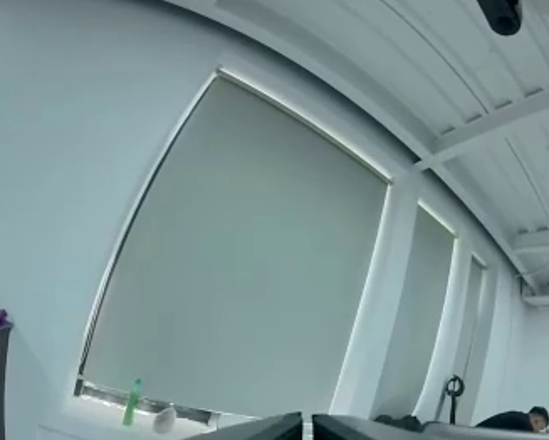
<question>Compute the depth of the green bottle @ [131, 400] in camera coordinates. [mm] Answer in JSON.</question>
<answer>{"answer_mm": 967}</answer>
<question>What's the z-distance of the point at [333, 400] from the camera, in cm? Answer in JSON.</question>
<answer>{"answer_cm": 142.9}</answer>
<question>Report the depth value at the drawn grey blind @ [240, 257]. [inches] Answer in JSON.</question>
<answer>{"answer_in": 58.5}</answer>
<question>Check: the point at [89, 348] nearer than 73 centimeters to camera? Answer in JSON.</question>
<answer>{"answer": false}</answer>
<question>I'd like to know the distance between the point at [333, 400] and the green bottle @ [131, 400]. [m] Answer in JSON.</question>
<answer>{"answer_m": 1.288}</answer>
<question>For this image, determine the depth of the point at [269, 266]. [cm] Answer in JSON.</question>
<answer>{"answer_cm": 153.6}</answer>
